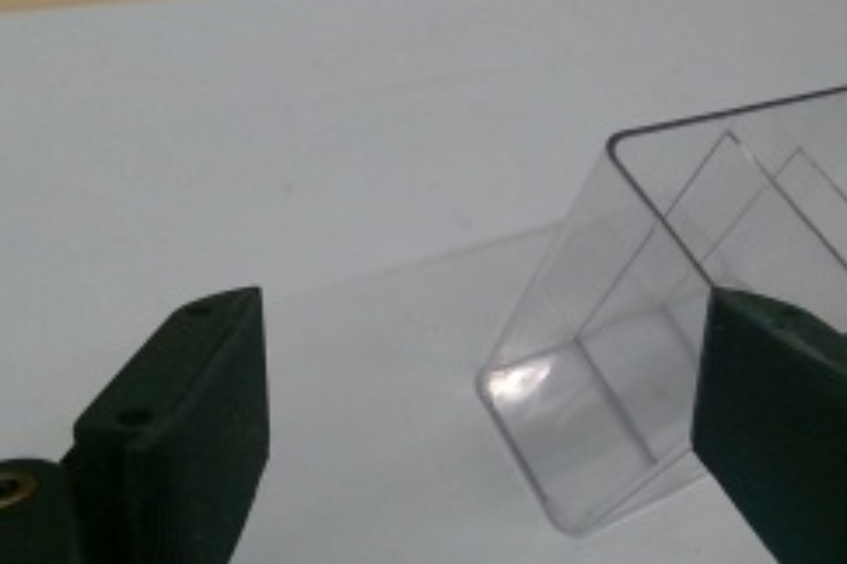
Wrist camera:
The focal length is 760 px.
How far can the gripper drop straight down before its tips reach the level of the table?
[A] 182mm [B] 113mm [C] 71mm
B
